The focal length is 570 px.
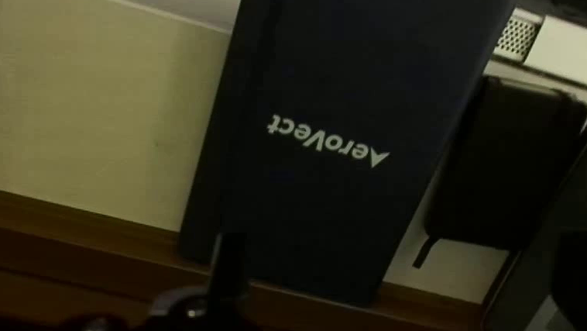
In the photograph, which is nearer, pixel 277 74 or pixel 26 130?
pixel 277 74

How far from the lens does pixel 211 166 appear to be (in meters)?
0.349

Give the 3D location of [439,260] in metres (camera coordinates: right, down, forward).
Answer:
(0.103, 0.067, 0.398)

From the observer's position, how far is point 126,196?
0.376 m

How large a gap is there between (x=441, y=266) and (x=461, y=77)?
0.144 meters

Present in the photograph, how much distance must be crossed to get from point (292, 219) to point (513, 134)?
0.476ft

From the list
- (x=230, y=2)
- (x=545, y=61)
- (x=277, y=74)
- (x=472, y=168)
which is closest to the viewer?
(x=277, y=74)

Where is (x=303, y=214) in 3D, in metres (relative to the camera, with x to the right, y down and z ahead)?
(0.007, 0.031, 0.361)

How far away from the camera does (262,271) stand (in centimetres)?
38.0

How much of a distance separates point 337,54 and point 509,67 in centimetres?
27.7

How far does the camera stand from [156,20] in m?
0.330

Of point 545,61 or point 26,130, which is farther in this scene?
point 545,61

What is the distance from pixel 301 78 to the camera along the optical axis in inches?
12.82

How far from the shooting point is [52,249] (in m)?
0.368

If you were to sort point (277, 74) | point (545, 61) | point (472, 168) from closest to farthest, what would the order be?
point (277, 74) → point (472, 168) → point (545, 61)

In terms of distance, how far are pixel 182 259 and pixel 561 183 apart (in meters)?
0.253

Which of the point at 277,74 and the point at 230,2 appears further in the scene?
the point at 230,2

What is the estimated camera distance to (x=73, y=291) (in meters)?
0.378

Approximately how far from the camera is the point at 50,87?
344mm

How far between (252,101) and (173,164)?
0.240ft

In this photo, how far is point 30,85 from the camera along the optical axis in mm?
343

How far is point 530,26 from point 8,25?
0.421m

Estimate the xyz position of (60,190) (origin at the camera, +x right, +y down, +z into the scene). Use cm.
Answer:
(-15.3, 1.6, 37.3)
